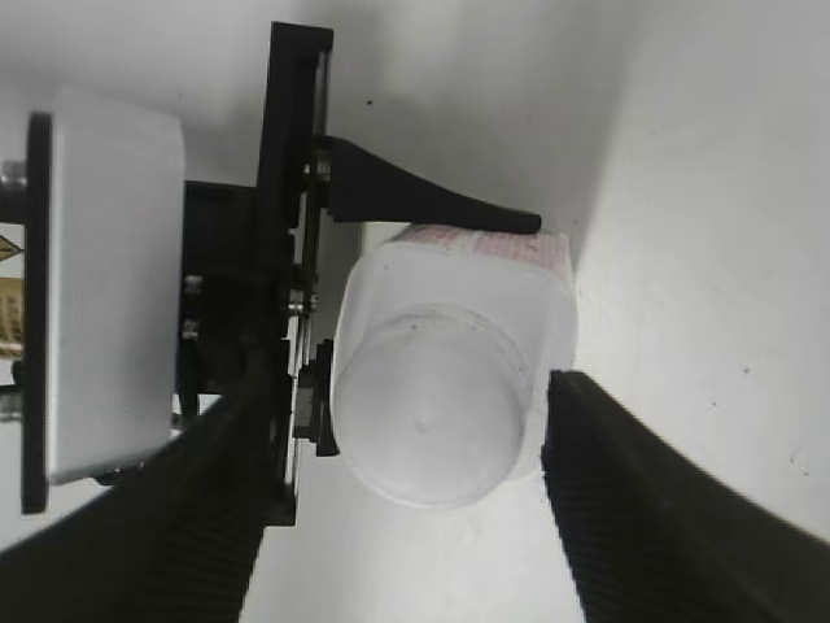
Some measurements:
How far away is the cap at <435, 404> from the hand's fingertips in cm? -> 0.6
